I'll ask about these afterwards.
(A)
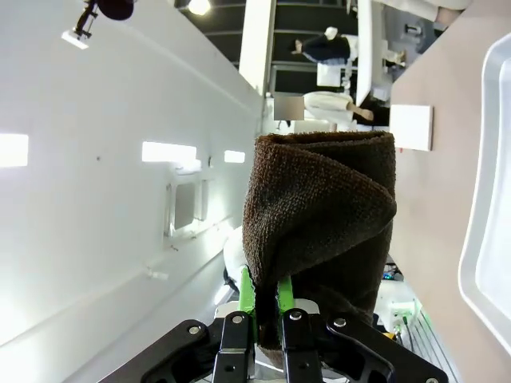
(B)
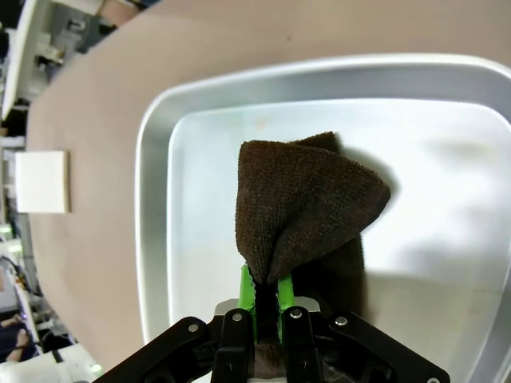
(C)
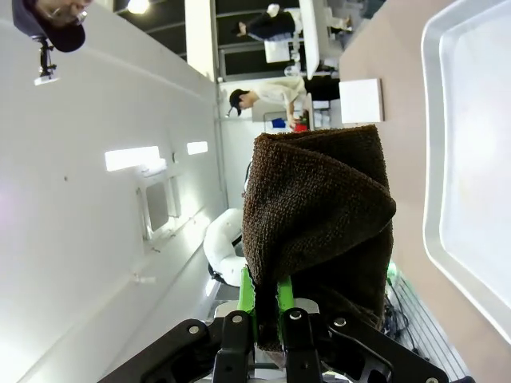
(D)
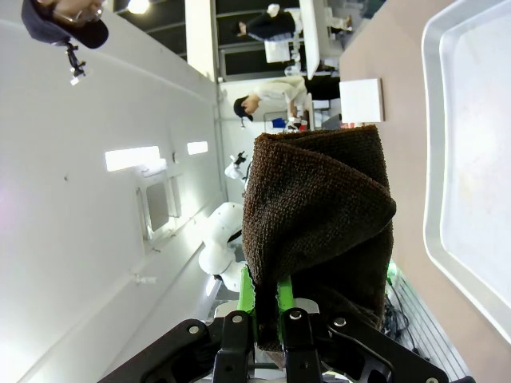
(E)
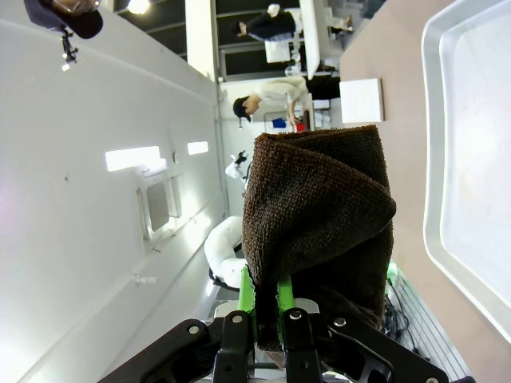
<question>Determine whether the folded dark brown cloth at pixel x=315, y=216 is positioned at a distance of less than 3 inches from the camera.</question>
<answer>no</answer>
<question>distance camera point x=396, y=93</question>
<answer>21.6 inches or so.</answer>
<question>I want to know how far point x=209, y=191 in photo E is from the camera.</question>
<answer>It's 200.2 inches away.</answer>
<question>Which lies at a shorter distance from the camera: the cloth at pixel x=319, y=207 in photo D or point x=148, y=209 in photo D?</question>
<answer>The cloth at pixel x=319, y=207 in photo D is closer.</answer>
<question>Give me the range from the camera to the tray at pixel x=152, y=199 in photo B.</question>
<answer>It's roughly 9.9 inches from the lens.</answer>
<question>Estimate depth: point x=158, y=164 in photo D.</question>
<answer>Close to 132.4 inches.</answer>
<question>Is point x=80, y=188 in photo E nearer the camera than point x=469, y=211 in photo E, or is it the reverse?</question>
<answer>It's point x=469, y=211 in photo E.</answer>
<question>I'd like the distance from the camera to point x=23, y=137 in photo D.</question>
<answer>Somewhere near 56.9 inches.</answer>
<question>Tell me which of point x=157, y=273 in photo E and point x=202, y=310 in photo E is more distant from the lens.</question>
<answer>Point x=202, y=310 in photo E, I'd say.</answer>
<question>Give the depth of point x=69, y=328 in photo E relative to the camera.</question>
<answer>It's roughly 66.7 inches from the lens.</answer>
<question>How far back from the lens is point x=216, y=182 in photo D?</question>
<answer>Maybe 217.4 inches.</answer>
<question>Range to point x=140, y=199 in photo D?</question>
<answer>Roughly 115.6 inches from the viewpoint.</answer>
